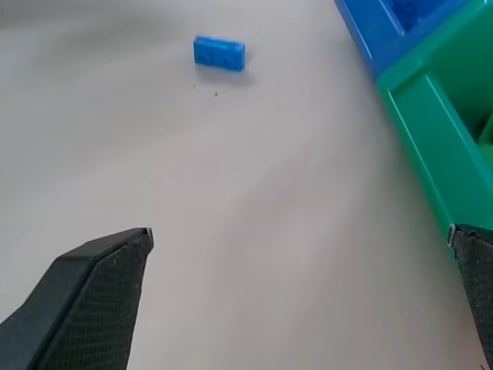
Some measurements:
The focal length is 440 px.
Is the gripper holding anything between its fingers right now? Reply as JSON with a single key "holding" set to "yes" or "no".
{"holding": "no"}
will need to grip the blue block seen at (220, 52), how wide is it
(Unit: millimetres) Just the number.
18
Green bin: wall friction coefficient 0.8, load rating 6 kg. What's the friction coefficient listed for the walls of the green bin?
It's 0.8
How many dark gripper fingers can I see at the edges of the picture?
There are two dark gripper fingers in view.
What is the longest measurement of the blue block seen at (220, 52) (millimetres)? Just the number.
34
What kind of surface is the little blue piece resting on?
A plain, pale whitish surface
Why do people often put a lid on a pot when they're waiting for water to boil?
A lid keeps the heat in, so the water boils sooner.
